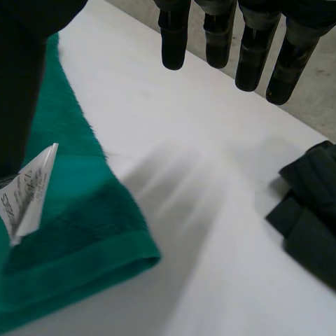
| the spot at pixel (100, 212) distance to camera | 20 cm. |
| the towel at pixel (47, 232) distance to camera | 18 cm. |
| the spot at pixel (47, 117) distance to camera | 26 cm. |
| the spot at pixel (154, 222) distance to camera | 23 cm. |
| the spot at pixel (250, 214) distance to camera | 30 cm. |
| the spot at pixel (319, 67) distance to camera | 59 cm. |
